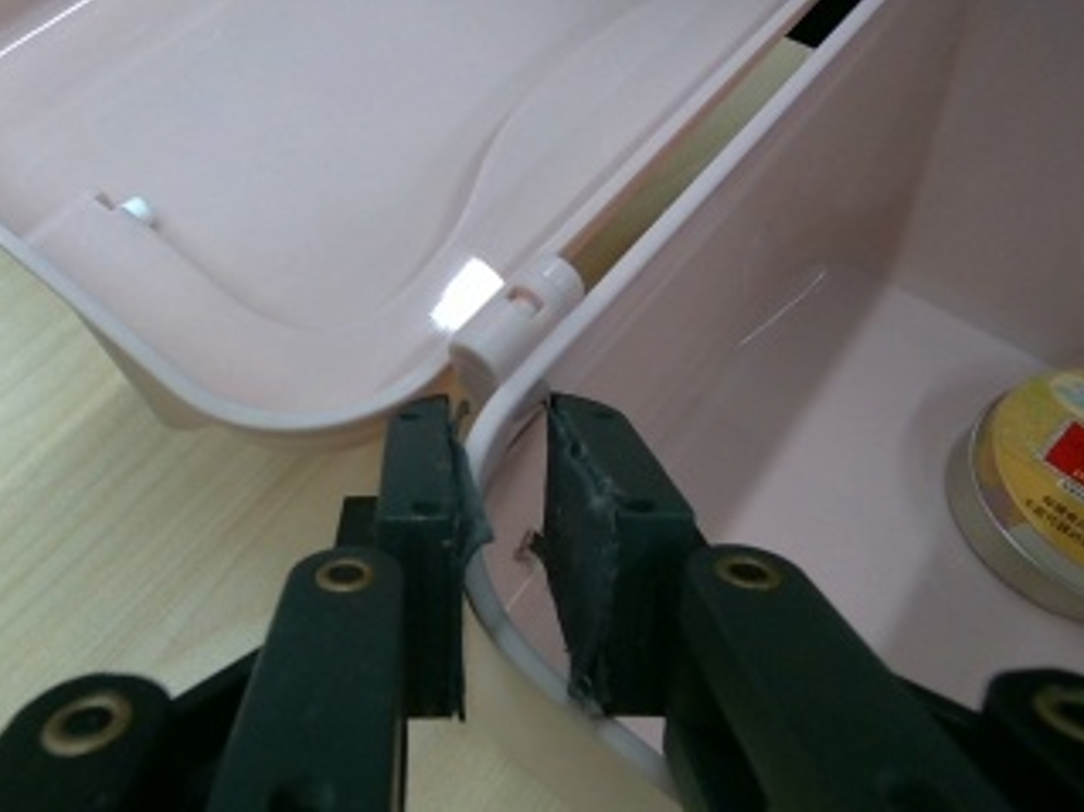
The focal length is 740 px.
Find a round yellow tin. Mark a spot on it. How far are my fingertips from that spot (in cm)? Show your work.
Where the fingertips would meet: at (505, 453), depth ≈ 11.4 cm
Round yellow tin: at (1072, 487), depth ≈ 20.3 cm
Forward = object depth - fingertip depth = 20.3 - 11.4 = 8.9 cm
Right of the fingertips ≈ 16.5 cm
Down from the fingertips ≈ 1.5 cm
Distance = √(forward² + right² + down²) = √(8.9² + 16.5² + 1.5²) = 18.8 cm
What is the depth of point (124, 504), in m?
0.231
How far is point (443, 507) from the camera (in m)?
0.079
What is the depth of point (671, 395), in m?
0.223
